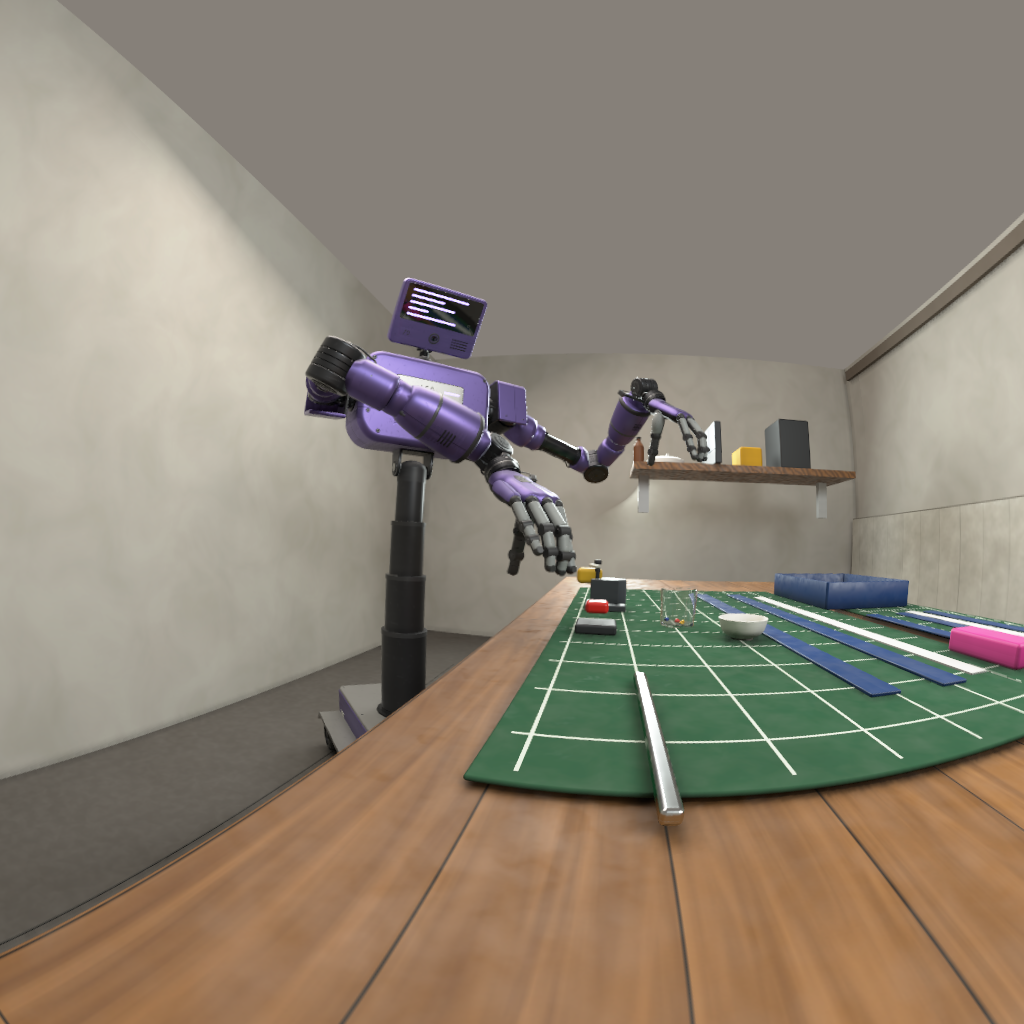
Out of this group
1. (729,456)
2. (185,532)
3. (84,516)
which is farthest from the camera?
(729,456)

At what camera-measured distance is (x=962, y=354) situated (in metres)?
1.89

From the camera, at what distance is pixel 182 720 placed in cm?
157.9

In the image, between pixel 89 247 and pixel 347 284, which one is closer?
pixel 89 247

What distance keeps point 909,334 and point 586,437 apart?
317.2cm

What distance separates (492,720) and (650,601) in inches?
45.27

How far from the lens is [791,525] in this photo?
3.81m

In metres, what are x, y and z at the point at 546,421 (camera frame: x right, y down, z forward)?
(0.337, -0.885, 4.368)

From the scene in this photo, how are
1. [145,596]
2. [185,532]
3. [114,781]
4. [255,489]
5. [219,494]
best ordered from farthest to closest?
[255,489] > [219,494] > [185,532] > [145,596] > [114,781]

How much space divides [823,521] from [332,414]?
4357 millimetres

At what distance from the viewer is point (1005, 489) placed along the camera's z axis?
1.59 meters

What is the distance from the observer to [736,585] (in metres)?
2.25

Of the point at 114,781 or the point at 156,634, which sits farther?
the point at 156,634

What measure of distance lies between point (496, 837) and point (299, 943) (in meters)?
0.15

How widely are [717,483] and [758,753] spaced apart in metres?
4.07

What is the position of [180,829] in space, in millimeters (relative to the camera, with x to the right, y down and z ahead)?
(-1006, 964, 871)

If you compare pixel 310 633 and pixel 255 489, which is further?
pixel 310 633

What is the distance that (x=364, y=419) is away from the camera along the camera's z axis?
55.99 inches

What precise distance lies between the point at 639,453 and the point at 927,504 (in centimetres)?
242.8

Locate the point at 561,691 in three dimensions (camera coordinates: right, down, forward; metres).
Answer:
(0.064, 0.231, 0.551)

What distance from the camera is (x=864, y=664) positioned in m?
0.57

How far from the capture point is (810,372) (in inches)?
151.23

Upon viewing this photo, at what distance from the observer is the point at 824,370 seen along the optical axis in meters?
3.81
